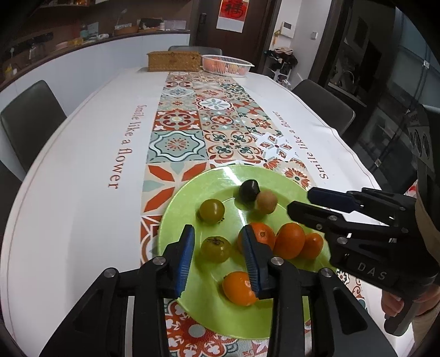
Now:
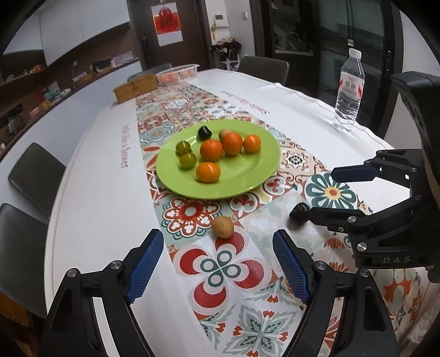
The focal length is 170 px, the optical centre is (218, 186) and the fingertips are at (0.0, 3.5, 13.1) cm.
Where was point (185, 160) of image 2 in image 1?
[208, 246]
